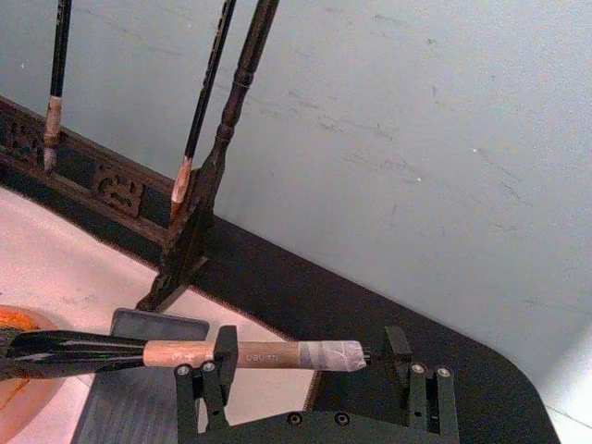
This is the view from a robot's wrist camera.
**Question:** Estimate the camera's range to the spot at column 323, row 376.
**Answer:** 31.7 cm.

**Question:** Would the spot at column 385, row 228 be more than 23 cm from the camera in this shot?
**Answer:** Yes.

**Question:** Distance from camera: which is greater, the spot at column 520, row 207 or the spot at column 56, row 273?
**Answer:** The spot at column 520, row 207.

**Question:** Please determine whether the spot at column 551, row 397 is closer to the camera than the spot at column 536, row 133.
**Answer:** No.

**Question:** Depth estimate for the spot at column 418, row 63, please.
**Answer:** 36.9 cm.

**Question:** what is distance between the spot at column 418, row 63 and the spot at column 323, row 376
**Answer:** 31.8 cm.

**Question:** how far is it the spot at column 551, row 397 to the spot at column 520, row 207
**Answer:** 25.9 cm.

